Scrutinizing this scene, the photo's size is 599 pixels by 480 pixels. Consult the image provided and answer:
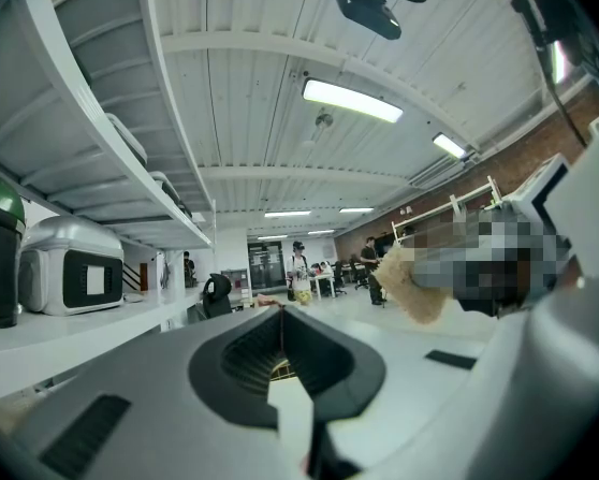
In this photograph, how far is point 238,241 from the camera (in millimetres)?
5213

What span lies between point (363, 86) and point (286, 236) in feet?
15.041

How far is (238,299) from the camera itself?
4.760 m

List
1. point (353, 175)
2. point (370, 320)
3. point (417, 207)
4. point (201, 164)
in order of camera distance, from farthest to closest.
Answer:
point (417, 207)
point (353, 175)
point (370, 320)
point (201, 164)

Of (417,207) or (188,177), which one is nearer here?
(188,177)

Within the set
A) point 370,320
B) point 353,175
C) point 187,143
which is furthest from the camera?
point 353,175

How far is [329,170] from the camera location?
3.033 metres

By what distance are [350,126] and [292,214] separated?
2.460 m

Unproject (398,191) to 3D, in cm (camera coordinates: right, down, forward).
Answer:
(304.2, -140.6, 443.4)

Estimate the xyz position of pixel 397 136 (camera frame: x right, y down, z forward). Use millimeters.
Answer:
(1734, -1720, 2265)

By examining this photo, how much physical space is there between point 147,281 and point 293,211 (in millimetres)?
4108

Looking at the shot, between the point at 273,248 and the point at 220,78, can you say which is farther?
the point at 273,248

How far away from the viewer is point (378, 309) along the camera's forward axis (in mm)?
3206

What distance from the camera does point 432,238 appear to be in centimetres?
392.5

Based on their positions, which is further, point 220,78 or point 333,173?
point 333,173

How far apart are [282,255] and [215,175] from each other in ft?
12.342

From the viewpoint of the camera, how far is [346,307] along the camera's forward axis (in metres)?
3.744

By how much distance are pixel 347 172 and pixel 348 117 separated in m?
1.434

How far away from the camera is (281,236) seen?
17.808 ft

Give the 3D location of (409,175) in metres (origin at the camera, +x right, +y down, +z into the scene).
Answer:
(2.998, -1.661, 3.758)

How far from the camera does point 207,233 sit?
186.36 inches

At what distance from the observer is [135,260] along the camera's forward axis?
287.2 cm

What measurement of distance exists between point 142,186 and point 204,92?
5.337ft
